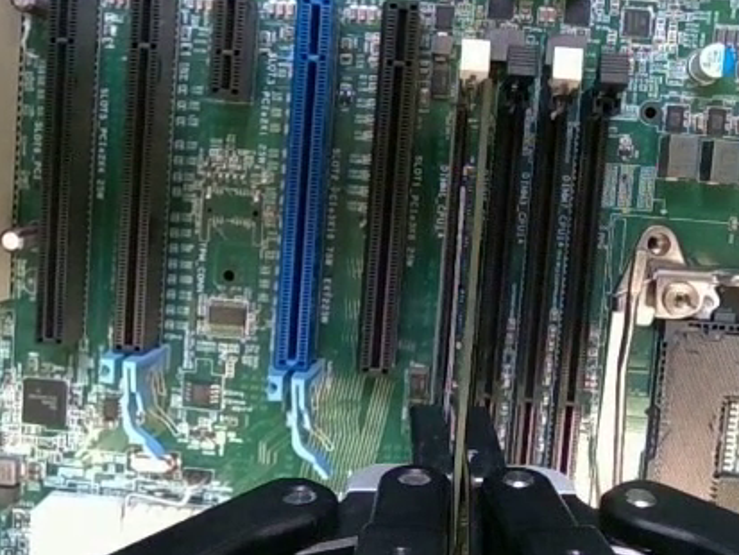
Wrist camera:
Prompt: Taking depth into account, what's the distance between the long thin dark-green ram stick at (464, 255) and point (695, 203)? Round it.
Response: ~2 inches

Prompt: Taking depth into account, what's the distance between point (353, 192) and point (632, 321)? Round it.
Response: ~3 inches

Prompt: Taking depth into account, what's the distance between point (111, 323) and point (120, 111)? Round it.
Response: ~2 inches

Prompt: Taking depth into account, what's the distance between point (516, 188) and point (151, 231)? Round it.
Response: ~4 inches

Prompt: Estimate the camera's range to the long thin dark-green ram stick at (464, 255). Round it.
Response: ~7 inches

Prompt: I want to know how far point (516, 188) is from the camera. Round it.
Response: ~7 inches

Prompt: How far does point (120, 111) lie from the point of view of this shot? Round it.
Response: ~7 inches

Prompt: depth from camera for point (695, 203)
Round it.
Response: ~7 inches

